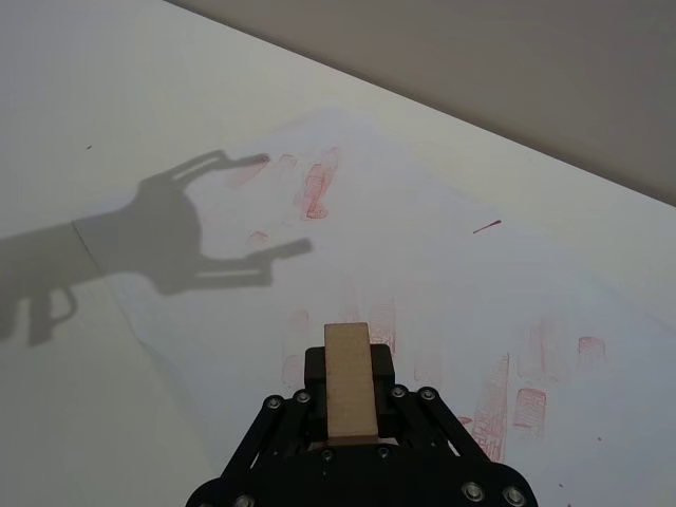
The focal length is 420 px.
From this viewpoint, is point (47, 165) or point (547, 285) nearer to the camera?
point (547, 285)

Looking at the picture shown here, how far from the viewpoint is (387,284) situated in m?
0.22

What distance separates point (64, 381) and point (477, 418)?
18.9cm

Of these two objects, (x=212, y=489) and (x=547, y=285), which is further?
(x=547, y=285)

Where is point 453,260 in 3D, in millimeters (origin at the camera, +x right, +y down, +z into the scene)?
(63, 4, 229)

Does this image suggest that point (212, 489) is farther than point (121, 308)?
No

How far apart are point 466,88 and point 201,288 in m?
0.24

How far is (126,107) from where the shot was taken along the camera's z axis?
1.016 ft

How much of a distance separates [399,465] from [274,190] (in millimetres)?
189

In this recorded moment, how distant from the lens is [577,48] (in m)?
0.25

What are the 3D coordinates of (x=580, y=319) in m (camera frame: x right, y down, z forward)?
(0.122, 0.033, 0.209)

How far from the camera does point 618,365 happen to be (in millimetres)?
194

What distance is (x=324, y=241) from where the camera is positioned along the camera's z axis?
0.23m

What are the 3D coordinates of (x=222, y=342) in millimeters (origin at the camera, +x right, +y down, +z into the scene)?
(-57, 43, 200)

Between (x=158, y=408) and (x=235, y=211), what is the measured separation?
0.378 feet

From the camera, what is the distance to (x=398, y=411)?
13.9cm

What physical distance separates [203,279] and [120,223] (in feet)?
0.23

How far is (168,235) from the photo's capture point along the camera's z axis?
0.24 meters

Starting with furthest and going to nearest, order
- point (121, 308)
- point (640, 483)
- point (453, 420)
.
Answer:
point (121, 308) → point (640, 483) → point (453, 420)

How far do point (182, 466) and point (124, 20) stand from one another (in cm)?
40.7

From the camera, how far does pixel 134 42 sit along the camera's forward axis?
36.6cm

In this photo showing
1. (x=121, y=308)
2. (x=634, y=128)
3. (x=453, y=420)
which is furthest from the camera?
(x=634, y=128)

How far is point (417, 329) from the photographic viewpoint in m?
0.20
